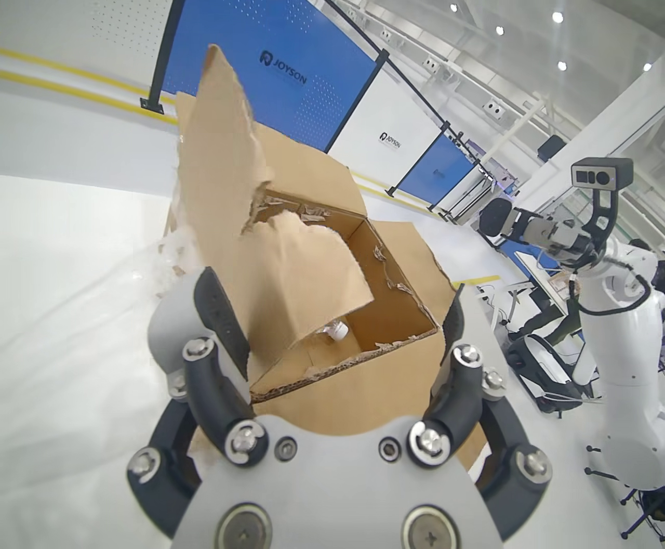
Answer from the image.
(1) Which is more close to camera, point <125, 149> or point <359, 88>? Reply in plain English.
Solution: Point <125, 149> is in front.
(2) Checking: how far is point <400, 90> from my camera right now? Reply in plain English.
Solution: Maybe 2.31 meters.
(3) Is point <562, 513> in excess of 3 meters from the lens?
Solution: Nope.
